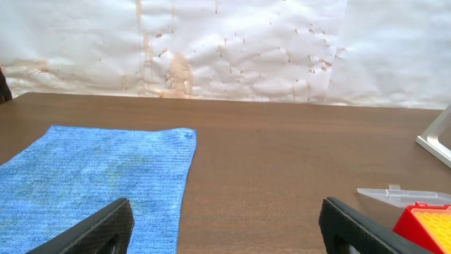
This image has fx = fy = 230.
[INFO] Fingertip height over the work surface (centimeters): 17
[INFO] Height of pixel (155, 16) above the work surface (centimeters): 20
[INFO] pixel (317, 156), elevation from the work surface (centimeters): 0
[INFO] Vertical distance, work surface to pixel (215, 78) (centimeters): 6
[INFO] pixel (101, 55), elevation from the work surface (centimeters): 10
